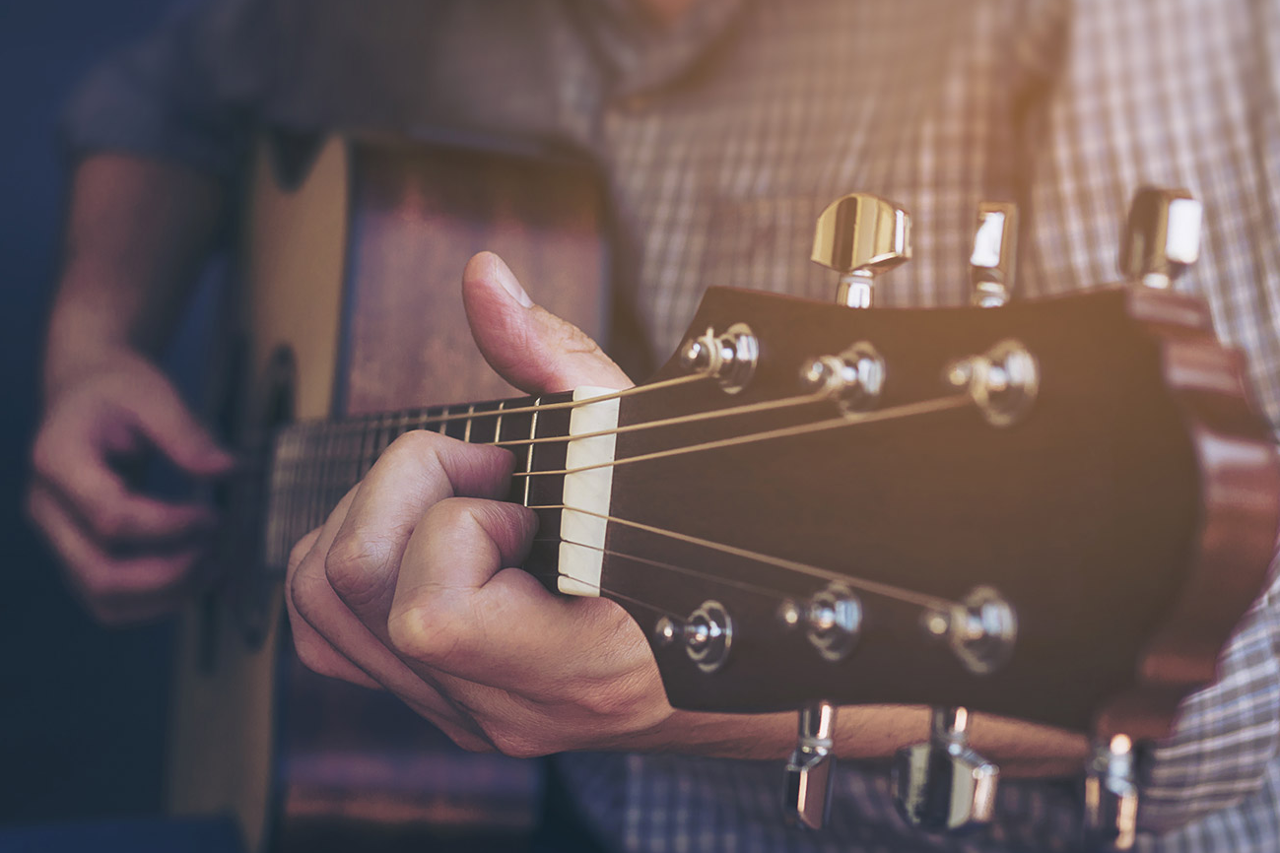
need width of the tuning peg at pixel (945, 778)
21 millimeters
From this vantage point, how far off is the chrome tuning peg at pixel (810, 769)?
337 millimeters
